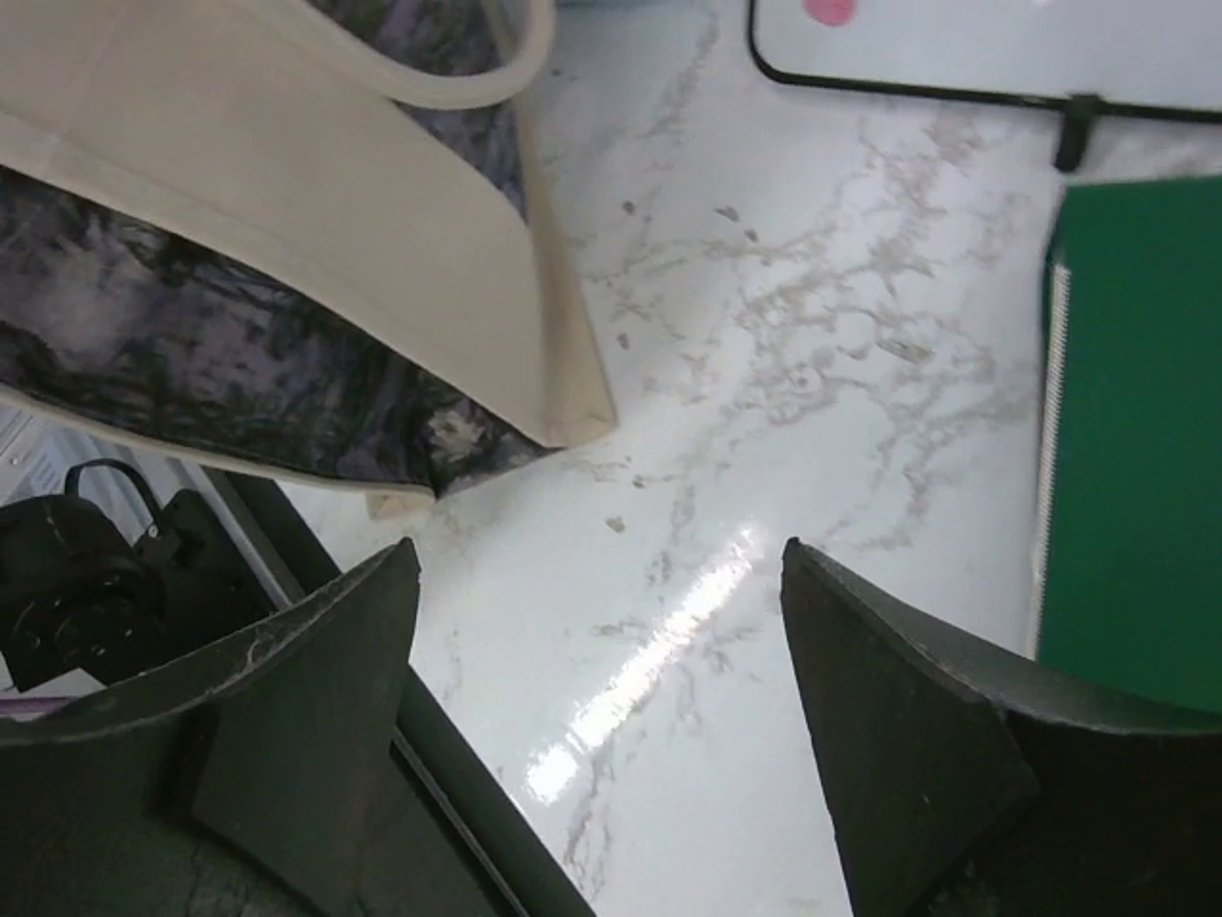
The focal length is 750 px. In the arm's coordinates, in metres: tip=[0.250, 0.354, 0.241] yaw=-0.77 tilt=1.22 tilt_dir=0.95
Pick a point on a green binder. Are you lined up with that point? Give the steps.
Green binder: pixel (1131, 457)
Going straight down, the gripper lands at: (782, 646)
Error right in the image ≈ 0.140 m
Error up in the image ≈ 0.059 m
Image right, in the arm's axes = (cos(yaw), sin(yaw)) = (cos(-0.77), sin(-0.77)) = (0.718, -0.696)
Image up, in the arm's axes = (-sin(yaw), cos(yaw)) = (0.696, 0.718)
Move = error right * image right + error up * image up = 0.140 * (0.718, -0.696) + 0.059 * (0.696, 0.718) = (0.142, -0.055) m
New position = tip + move = (0.250, 0.354) + (0.142, -0.055) = (0.392, 0.299) m
Distance to move = sqrt(0.142^2 + (-0.055)^2) = 0.152 m
Lined up (within 0.02 m)? 0.152 >= 0.02, so no
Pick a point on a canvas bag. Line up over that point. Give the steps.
Canvas bag: pixel (281, 272)
Going straight down, the gripper lands at: (782, 646)
Error right in the image ≈ -0.128 m
Error up in the image ≈ 0.113 m
Image right, in the arm's axes = (cos(yaw), sin(yaw)) = (cos(-0.77), sin(-0.77)) = (0.718, -0.696)
Image up, in the arm's axes = (-sin(yaw), cos(yaw)) = (0.696, 0.718)
Move = error right * image right + error up * image up = -0.128 * (0.718, -0.696) + 0.113 * (0.696, 0.718) = (-0.013, 0.170) m
New position = tip + move = (0.250, 0.354) + (-0.013, 0.170) = (0.237, 0.524) m
Distance to move = sqrt((-0.013)^2 + 0.170^2) = 0.170 m
Lined up before moving (within 0.02 m)? 0.170 >= 0.02, so no
